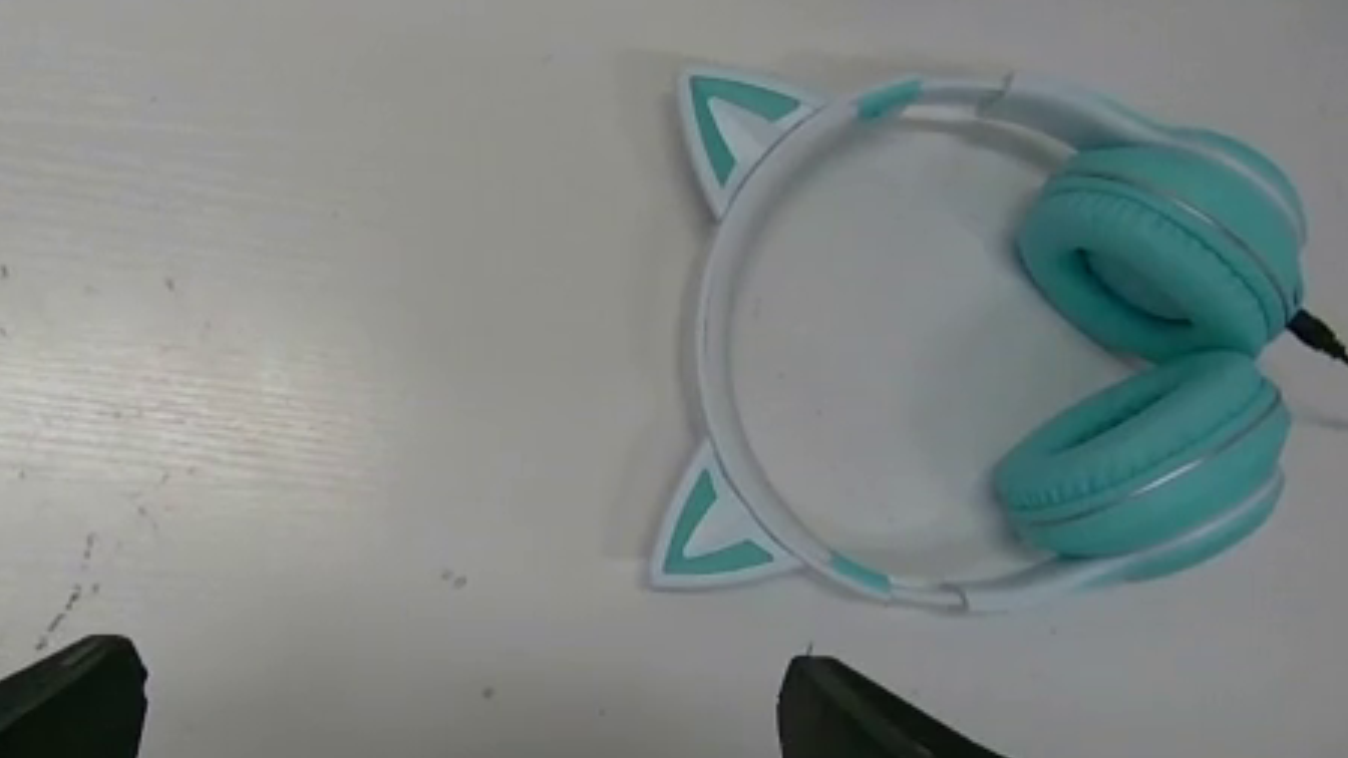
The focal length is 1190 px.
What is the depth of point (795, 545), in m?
0.395
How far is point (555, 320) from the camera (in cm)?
40.0
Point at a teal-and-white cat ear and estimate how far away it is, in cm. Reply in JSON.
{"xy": [732, 112], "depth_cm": 39.5}
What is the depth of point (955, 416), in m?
0.425
